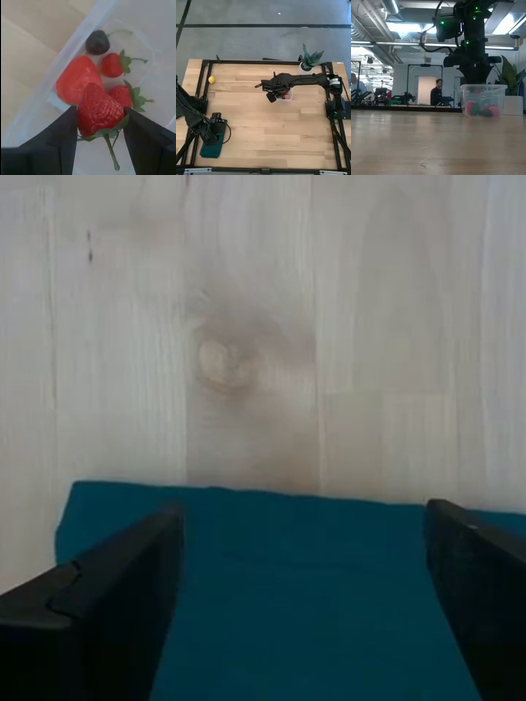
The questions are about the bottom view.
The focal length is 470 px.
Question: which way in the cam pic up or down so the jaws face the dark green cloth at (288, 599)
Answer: Down.

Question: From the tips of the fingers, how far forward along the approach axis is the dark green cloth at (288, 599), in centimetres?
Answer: 3 centimeters.

